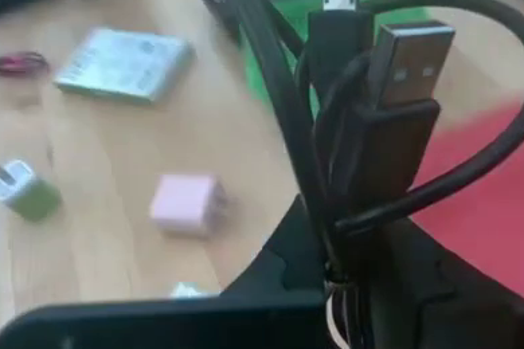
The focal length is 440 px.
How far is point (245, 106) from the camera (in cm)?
40.5
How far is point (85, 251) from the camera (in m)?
0.333
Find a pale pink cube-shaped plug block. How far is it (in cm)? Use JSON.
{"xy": [187, 204], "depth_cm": 31.7}
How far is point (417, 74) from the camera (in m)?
0.080
